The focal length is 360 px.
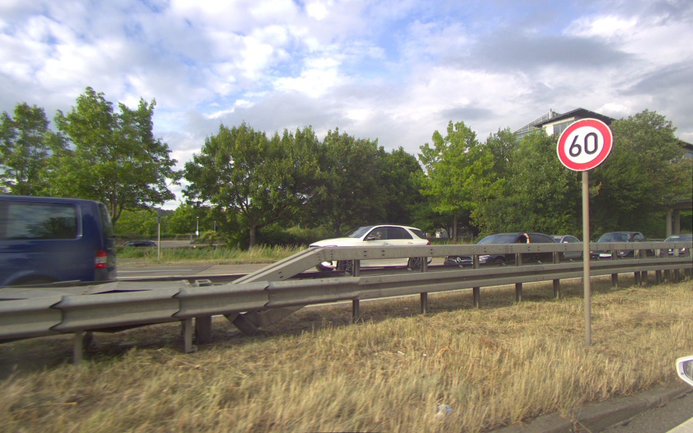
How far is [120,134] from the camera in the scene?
25682 millimetres

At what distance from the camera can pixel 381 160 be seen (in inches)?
1745

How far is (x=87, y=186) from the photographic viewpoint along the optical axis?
901 inches

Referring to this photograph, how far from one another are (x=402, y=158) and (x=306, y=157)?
26617mm

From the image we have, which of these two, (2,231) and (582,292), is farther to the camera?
(582,292)

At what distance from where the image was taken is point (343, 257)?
5.21m

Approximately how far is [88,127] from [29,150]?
52.1 feet

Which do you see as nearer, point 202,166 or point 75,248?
point 75,248

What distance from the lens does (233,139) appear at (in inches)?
952

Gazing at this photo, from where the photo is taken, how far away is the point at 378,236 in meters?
12.7

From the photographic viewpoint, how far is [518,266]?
22.5ft

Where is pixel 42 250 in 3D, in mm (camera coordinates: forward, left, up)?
(5354, 4625, -459)

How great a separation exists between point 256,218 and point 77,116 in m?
12.4

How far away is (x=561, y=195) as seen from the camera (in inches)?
1356

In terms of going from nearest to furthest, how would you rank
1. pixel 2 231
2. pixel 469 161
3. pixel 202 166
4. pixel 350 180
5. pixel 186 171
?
pixel 2 231
pixel 202 166
pixel 186 171
pixel 350 180
pixel 469 161

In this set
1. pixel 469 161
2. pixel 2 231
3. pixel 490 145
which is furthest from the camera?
pixel 490 145

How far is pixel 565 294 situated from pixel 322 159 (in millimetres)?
24877

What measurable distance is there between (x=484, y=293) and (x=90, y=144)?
1090 inches

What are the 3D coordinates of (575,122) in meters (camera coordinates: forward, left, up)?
(4.33, -2.76, 1.13)

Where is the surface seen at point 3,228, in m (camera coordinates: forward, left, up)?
(5.23, 5.09, -0.13)

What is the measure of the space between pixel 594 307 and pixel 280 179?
19591 mm

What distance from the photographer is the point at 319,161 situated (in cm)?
3116

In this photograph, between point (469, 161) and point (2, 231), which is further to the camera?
point (469, 161)
